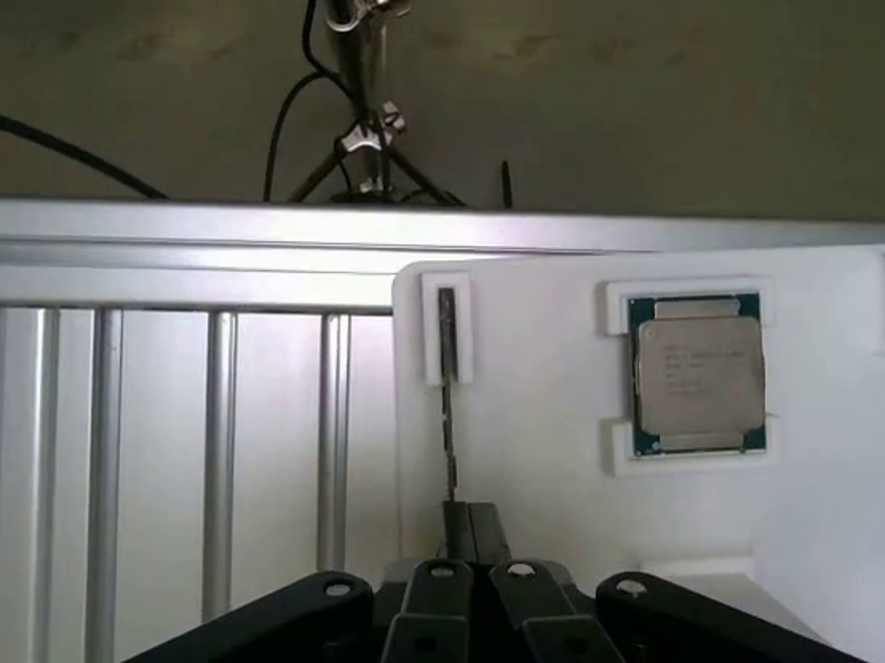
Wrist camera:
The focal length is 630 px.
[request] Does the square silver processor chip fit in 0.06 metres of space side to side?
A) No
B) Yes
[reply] B) Yes
